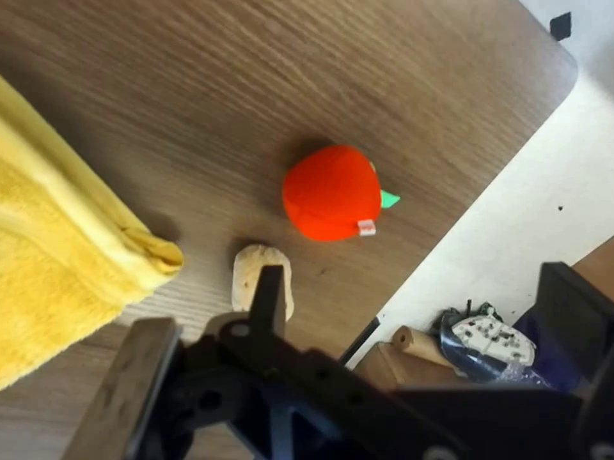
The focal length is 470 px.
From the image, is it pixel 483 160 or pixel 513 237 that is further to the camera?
pixel 513 237

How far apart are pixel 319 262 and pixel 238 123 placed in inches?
4.34

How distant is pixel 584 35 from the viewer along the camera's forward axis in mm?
1029

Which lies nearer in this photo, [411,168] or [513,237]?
[411,168]

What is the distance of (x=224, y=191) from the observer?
264mm

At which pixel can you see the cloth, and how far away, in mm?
(8, 269), 256 mm

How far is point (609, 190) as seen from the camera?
1337mm

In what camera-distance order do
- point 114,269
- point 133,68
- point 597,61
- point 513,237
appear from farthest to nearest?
point 513,237, point 597,61, point 114,269, point 133,68

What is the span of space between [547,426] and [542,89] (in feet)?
0.809

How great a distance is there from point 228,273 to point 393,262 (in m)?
0.114

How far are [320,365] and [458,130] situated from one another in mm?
220

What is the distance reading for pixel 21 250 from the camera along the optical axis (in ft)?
0.823

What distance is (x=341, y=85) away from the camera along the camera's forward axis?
24.5 cm

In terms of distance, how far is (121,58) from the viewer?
21.5cm

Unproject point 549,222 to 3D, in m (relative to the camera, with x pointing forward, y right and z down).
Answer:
(1.364, 0.727, -0.024)

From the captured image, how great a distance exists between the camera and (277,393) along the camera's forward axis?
0.307 feet

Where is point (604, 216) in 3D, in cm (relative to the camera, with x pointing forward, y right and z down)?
(140.0, 91.9, -4.1)

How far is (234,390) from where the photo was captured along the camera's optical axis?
105mm
